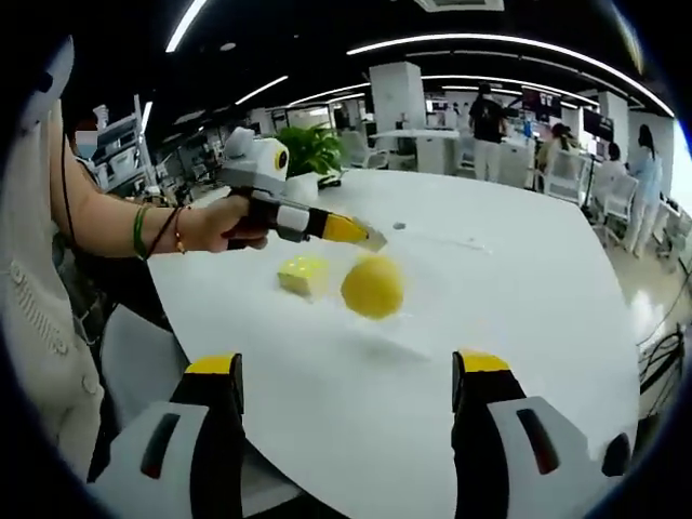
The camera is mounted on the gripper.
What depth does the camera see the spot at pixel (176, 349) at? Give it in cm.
Looks like 35.5cm.

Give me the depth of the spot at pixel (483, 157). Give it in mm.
Roughly 2208mm.

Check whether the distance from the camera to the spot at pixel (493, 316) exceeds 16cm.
yes

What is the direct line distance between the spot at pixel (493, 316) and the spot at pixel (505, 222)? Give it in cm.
~39.8cm

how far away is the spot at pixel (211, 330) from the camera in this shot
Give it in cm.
It's roughly 39.5cm from the lens.

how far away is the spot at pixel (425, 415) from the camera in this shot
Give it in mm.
224mm, roughly.

